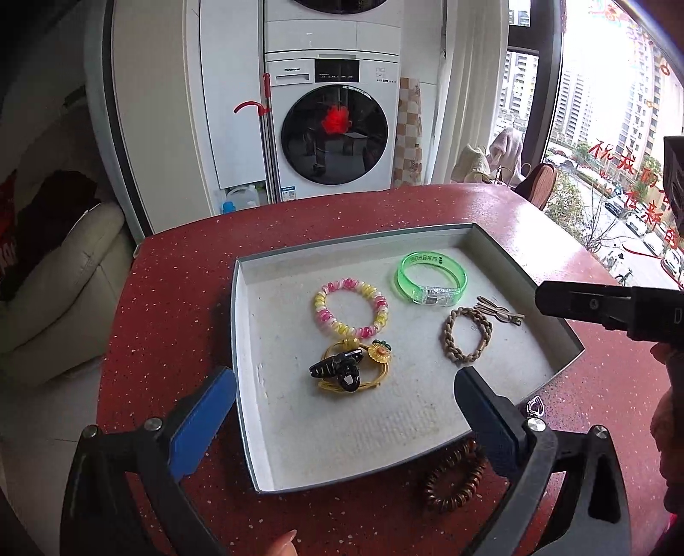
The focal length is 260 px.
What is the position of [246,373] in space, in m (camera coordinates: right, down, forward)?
(-0.073, 0.060, 0.181)

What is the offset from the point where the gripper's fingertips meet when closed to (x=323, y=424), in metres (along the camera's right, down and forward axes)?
(-0.015, 0.058, 0.038)

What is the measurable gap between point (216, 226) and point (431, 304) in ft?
1.047

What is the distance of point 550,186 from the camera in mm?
639

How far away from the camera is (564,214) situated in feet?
9.493

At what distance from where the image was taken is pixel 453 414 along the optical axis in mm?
171

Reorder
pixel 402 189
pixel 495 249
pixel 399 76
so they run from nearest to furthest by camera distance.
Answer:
pixel 495 249 → pixel 402 189 → pixel 399 76

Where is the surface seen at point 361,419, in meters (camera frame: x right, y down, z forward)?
(0.011, 0.090, 0.172)

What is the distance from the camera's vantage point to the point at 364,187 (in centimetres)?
124.5

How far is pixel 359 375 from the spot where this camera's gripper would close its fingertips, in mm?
71

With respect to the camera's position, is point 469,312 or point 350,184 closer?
point 469,312

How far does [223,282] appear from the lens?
272 millimetres

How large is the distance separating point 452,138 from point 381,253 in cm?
108.7

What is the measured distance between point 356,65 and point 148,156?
87.2 centimetres

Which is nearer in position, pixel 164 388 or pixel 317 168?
pixel 164 388

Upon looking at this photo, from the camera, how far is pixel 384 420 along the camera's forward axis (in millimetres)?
171

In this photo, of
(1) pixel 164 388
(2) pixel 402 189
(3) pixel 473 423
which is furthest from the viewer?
(2) pixel 402 189

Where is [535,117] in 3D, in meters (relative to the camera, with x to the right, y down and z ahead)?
(0.809, -0.743, 0.713)

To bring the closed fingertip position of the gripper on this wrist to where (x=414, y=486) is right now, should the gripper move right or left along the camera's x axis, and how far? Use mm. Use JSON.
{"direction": "right", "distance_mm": 47}

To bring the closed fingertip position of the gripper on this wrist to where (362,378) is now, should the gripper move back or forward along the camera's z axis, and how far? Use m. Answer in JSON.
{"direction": "forward", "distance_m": 0.063}

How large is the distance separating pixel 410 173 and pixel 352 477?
1445mm

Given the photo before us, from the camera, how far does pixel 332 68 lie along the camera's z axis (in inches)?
30.90

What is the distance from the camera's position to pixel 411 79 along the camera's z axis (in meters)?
0.942

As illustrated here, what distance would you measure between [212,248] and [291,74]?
0.918m

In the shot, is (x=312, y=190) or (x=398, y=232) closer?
(x=398, y=232)

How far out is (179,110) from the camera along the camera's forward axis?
0.537m

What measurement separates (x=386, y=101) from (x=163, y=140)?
928 mm
